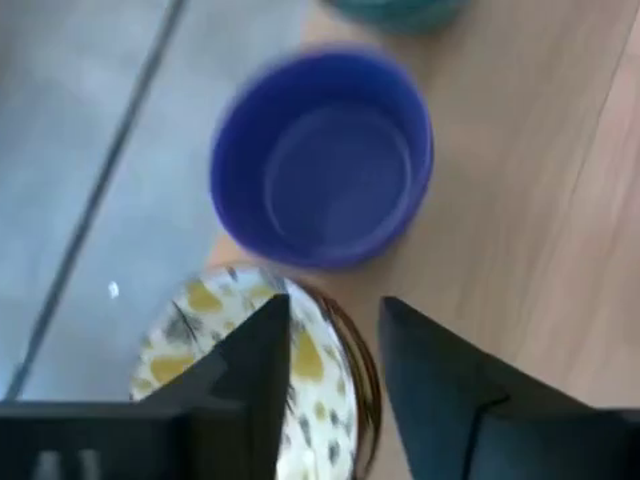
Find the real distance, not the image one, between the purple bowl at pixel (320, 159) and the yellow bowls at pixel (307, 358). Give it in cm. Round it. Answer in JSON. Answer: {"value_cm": 13}
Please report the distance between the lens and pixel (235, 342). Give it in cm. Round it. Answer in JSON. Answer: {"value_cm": 8}
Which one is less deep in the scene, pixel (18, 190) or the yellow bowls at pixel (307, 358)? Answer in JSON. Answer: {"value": "yellow bowls at pixel (307, 358)"}
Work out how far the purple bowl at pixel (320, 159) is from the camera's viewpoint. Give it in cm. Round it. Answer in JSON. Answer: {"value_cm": 27}
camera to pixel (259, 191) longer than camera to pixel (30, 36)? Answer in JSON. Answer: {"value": false}
